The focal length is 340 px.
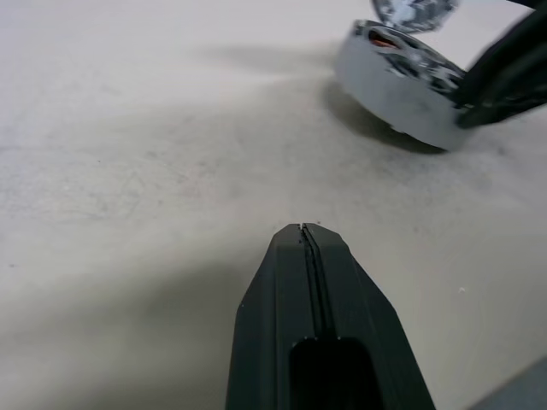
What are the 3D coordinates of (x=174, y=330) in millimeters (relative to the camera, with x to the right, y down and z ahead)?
(-27, 34, 91)

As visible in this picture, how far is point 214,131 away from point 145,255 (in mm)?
73

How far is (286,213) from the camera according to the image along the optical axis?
0.129m

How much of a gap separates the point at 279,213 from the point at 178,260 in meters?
0.042

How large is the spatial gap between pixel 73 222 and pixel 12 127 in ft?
0.202

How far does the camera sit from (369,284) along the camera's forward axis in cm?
6.9

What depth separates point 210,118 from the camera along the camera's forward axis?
164mm

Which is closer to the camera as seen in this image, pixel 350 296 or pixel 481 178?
pixel 350 296

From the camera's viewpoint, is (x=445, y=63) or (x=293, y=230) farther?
(x=445, y=63)

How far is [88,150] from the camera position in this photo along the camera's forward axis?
0.135m

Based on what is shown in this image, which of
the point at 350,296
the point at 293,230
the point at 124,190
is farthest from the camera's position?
the point at 124,190

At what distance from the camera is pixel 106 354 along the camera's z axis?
0.085 meters

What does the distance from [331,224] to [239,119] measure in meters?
0.074

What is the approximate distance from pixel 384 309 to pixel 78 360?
0.248ft

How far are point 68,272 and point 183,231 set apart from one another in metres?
0.036

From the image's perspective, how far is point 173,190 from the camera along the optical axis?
0.421 feet

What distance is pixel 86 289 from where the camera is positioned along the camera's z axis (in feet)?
0.315

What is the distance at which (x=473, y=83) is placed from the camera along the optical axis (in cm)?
15.1

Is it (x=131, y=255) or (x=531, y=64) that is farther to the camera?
(x=531, y=64)

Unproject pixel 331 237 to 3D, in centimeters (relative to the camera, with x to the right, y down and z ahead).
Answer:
(1.4, 0.8, 8.1)

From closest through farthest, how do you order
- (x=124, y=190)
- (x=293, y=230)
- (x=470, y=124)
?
(x=293, y=230) < (x=124, y=190) < (x=470, y=124)

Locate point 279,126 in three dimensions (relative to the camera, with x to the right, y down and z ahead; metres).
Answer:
(0.003, -0.040, 0.168)

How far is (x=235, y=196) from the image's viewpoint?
131mm
